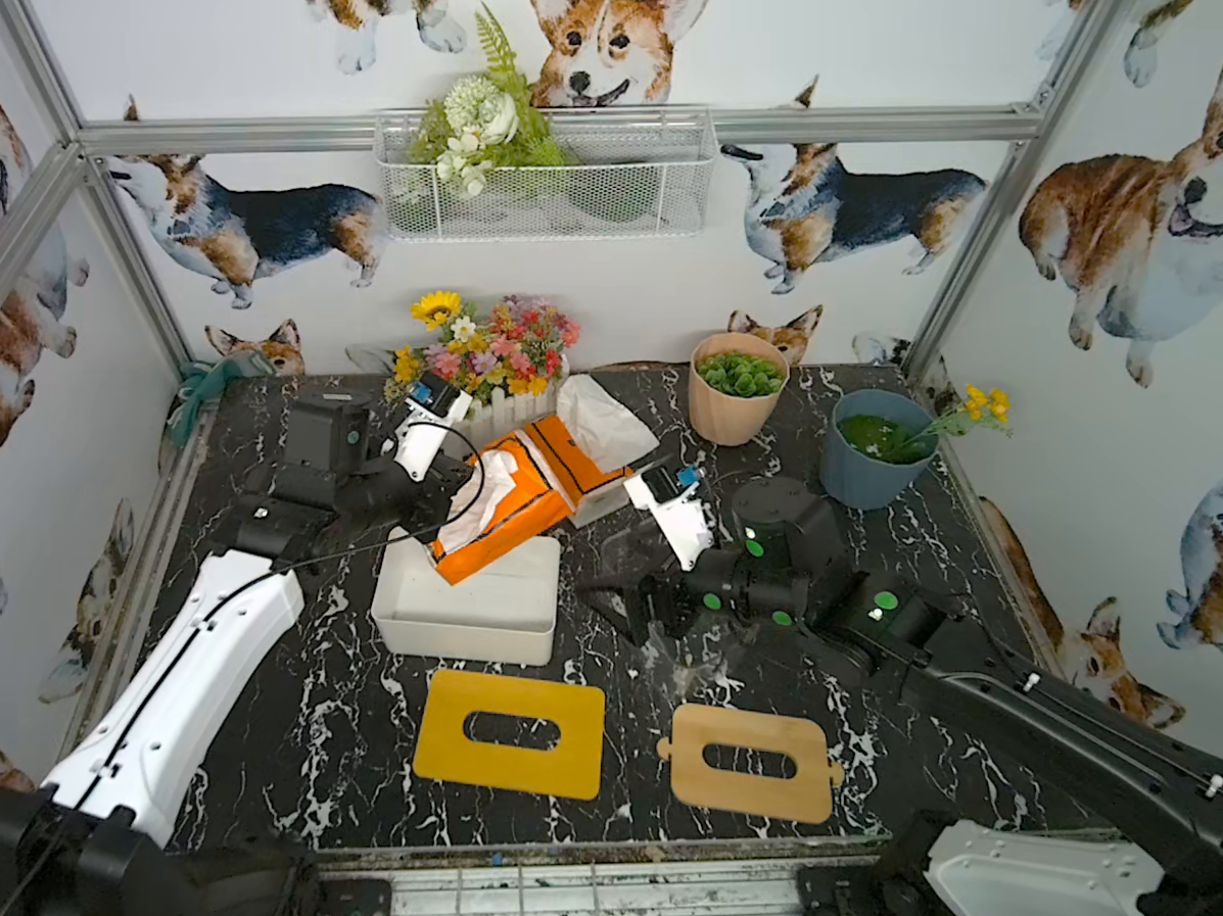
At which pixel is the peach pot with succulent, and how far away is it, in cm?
(735, 382), 103.9 cm
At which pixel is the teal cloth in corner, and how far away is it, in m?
(199, 381), 1.208 m
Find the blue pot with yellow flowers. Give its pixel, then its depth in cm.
(874, 447), 104.9 cm
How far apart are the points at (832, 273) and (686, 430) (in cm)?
31.9
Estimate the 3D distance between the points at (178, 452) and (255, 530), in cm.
75.0
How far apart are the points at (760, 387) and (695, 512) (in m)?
0.457
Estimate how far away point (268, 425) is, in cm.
118.1
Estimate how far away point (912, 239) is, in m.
1.106
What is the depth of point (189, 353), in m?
1.220
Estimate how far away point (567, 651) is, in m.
0.938
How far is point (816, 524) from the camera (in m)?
0.540
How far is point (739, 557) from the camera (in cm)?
63.1
